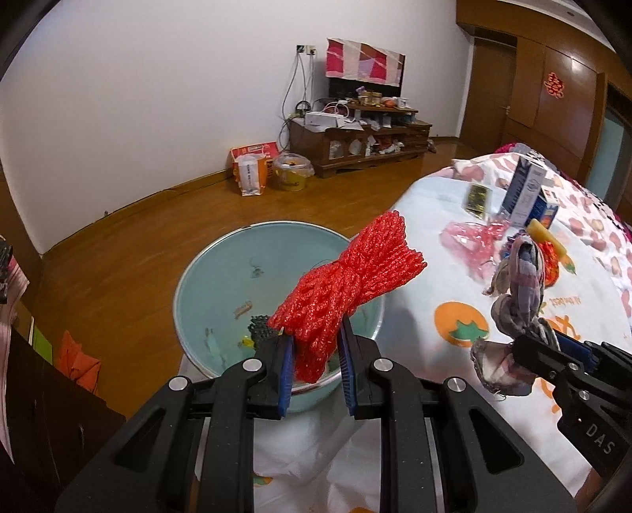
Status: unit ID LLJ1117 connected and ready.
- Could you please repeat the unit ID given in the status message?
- LLJ1117
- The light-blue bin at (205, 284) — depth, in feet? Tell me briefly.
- The z-distance from the camera to the light-blue bin at (205, 284) is 0.9 feet.
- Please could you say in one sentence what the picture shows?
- The picture shows two black grippers handling a red bundle and a grey cloth in a room with a wooden floor.
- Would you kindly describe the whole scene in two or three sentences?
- A gripper holds a bundled red item above a round, pale blue-green basin, while a second gripper on the right holds a grey patterned cloth. Boxes and other small items lie on a white printed surface beside the basin. Behind them are a wooden floor, a white wall and a low wooden stand with a partly covered screen.
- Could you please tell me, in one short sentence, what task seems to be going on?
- Items seem to be getting sorted or tidied around a round basin.
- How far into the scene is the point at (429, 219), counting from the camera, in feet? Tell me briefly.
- In this image, the depth of the point at (429, 219) is roughly 1.0 feet.
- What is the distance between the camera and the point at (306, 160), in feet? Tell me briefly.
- Relative to the camera, the point at (306, 160) sits at a depth of 5.2 feet.
